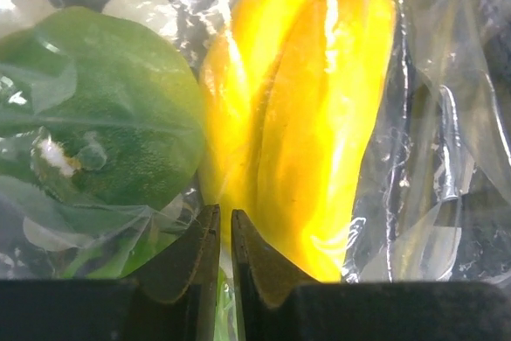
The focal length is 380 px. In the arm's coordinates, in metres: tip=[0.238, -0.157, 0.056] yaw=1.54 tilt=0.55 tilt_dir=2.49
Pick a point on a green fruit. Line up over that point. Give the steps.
Green fruit: pixel (88, 104)
Going straight down, the gripper lands at: (197, 173)
Offset right in the image ~ -0.044 m
Offset up in the image ~ 0.046 m
Image right, in the arm's axes = (cos(yaw), sin(yaw)) = (cos(1.54), sin(1.54)) = (0.031, 1.000)
Image up, in the arm's axes = (-sin(yaw), cos(yaw)) = (-1.000, 0.031)
Move = offset right * image right + offset up * image up = -0.044 * (0.031, 1.000) + 0.046 * (-1.000, 0.031) = (-0.047, -0.043) m
Target = tip + move = (0.238, -0.157) + (-0.047, -0.043) = (0.191, -0.200) m
Length of the move = sqrt((-0.047)**2 + (-0.043)**2) = 0.064 m
Already lined up (within 0.02 m)? 0.064 >= 0.02, so no
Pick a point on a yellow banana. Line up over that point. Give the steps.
Yellow banana: pixel (238, 70)
Going straight down, the gripper lands at: (197, 173)
Offset right in the image ~ 0.006 m
Offset up in the image ~ 0.055 m
Image right, in the arm's axes = (cos(yaw), sin(yaw)) = (cos(1.54), sin(1.54)) = (0.031, 1.000)
Image up, in the arm's axes = (-sin(yaw), cos(yaw)) = (-1.000, 0.031)
Move = offset right * image right + offset up * image up = 0.006 * (0.031, 1.000) + 0.055 * (-1.000, 0.031) = (-0.055, 0.008) m
Target = tip + move = (0.238, -0.157) + (-0.055, 0.008) = (0.183, -0.149) m
Length of the move = sqrt((-0.055)**2 + 0.008**2) = 0.056 m
Already lined up (within 0.02 m)? 0.056 >= 0.02, so no
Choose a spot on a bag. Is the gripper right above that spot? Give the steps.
Bag: pixel (19, 111)
Going straight down, the gripper lands at: (197, 173)
Offset right in the image ~ -0.066 m
Offset up in the image ~ 0.044 m
Image right, in the arm's axes = (cos(yaw), sin(yaw)) = (cos(1.54), sin(1.54)) = (0.031, 1.000)
Image up, in the arm's axes = (-sin(yaw), cos(yaw)) = (-1.000, 0.031)
Move = offset right * image right + offset up * image up = -0.066 * (0.031, 1.000) + 0.044 * (-1.000, 0.031) = (-0.046, -0.065) m
Target = tip + move = (0.238, -0.157) + (-0.046, -0.065) = (0.192, -0.222) m
Length of the move = sqrt((-0.046)**2 + (-0.065)**2) = 0.080 m
Lined up (within 0.02 m)? 0.080 >= 0.02, so no
